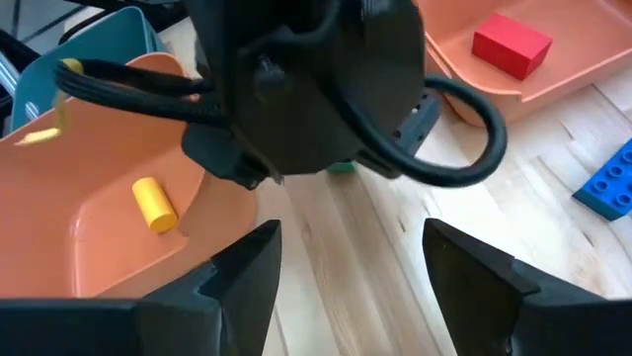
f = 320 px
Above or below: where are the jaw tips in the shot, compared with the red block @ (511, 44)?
Below

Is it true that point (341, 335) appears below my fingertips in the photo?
Yes

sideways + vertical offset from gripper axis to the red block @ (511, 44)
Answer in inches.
Right by 6.6 in; up by 2.7 in

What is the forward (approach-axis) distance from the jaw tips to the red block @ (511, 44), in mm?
225 mm

